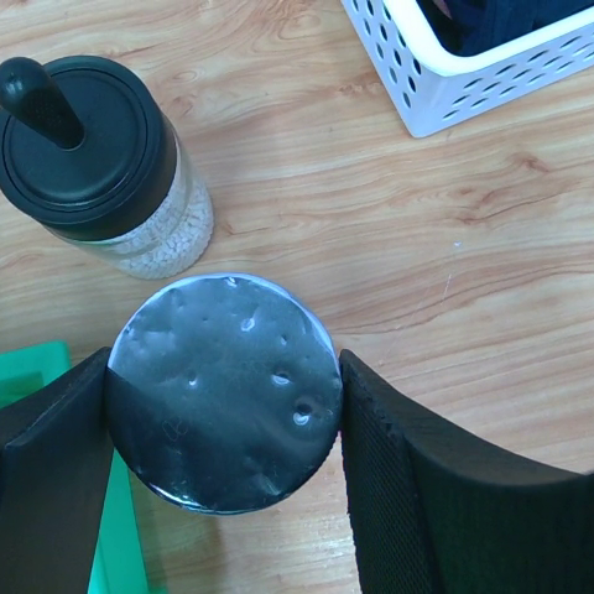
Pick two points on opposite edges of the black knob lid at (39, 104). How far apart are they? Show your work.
Physical size ≈ 1.5 cm
Endpoints: (19, 119), (60, 89)
Size in the image = sqrt((60 - 19)^2 + (119 - 89)^2) = 51 px
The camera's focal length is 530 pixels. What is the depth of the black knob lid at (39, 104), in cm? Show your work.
Depth = focal length * physical size / size in the image = 530 * 1.5 / 51 = 15.6 cm
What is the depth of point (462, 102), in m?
0.243
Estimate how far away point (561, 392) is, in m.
0.257
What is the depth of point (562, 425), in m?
0.255
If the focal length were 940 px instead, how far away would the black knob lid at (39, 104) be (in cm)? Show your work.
Depth = focal length * physical size / size in the image = 940 * 1.5 / 51 = 27.6 cm
